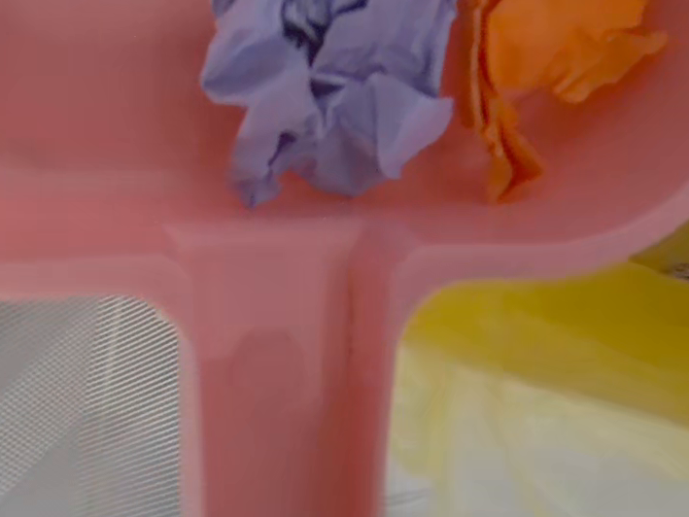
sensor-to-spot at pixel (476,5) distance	112 mm
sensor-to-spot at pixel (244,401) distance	84 mm
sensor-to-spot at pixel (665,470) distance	123 mm
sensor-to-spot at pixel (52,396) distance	340 mm
